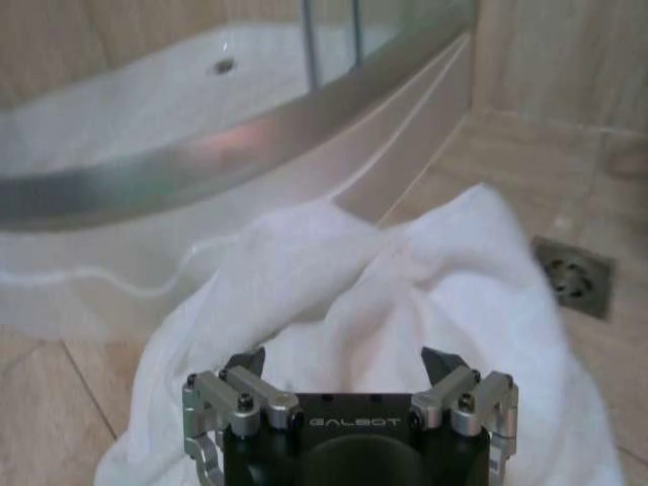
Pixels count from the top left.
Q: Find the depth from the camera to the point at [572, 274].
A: 0.471 m.
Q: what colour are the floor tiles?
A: beige or light brown
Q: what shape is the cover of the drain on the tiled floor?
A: square
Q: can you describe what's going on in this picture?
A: it's a bathroom floor with a crumpled white cloth, probably a towel, lying in front of a shower with a curved base. a robot gripper is at the bottom of the view, and there's a metal drain in the tiled floor to the right.
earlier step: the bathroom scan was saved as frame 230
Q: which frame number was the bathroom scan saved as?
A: the bathroom scan was saved as frame 230.
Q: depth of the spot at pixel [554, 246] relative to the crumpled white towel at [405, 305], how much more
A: 0.187 m.
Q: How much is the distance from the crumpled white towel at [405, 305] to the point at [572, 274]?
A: 0.312 m.
